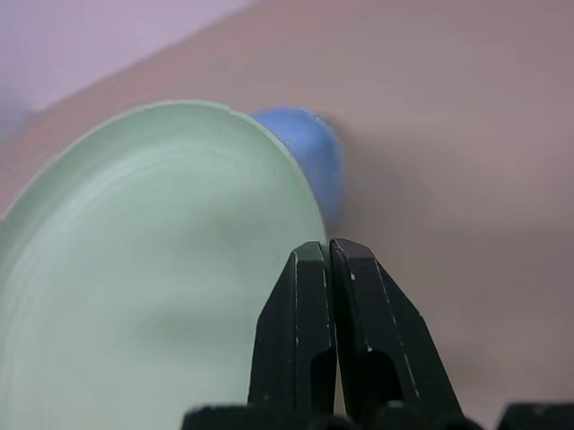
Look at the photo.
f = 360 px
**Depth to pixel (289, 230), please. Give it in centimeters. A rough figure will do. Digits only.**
13

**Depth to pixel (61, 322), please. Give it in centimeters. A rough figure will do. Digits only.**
16

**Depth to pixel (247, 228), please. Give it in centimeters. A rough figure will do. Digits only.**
14

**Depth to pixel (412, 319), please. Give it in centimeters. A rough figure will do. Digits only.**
7

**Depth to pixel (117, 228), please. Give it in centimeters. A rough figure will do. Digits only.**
17

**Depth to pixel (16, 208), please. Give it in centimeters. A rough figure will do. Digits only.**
18

